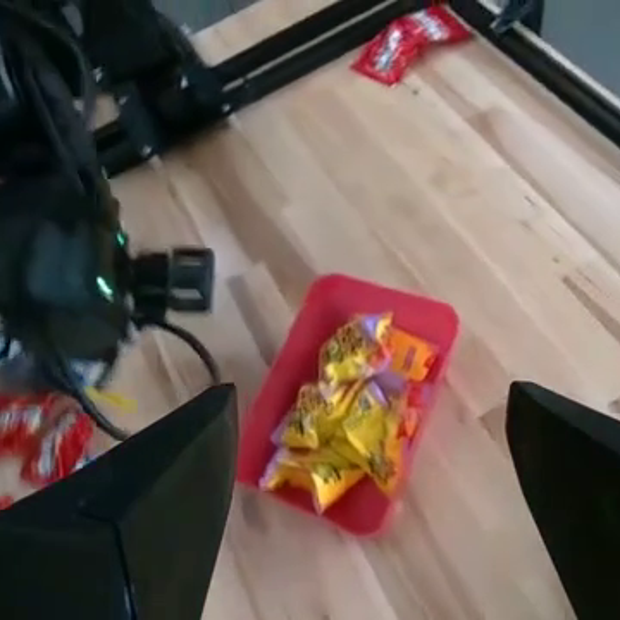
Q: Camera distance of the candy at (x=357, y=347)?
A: approximately 45.7cm
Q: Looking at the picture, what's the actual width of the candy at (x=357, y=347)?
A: approximately 6.1cm
